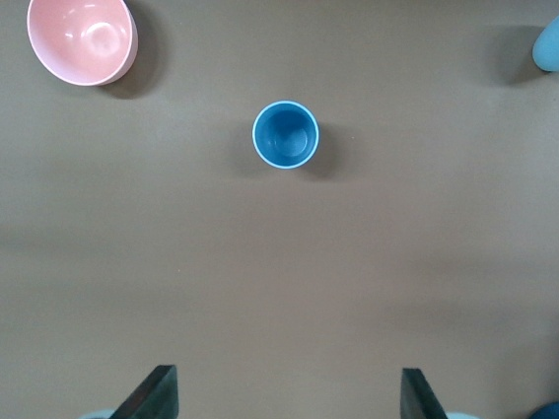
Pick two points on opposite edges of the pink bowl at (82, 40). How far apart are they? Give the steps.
Actual size ≈ 13.3 cm
Edges: (31, 42), (137, 42)
Apparent size = 137 - 31 = 106 px
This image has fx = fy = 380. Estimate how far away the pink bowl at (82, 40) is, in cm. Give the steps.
Distance from the camera = focal length × actual size / apparent size = 380 × 13.3 / 106 = 47.7 cm
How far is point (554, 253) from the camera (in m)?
0.58
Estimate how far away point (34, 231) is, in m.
0.60
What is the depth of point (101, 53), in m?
0.53
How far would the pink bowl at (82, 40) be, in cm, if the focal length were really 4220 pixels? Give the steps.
Distance from the camera = focal length × actual size / apparent size = 4220 × 13.3 / 106 = 529.5 cm
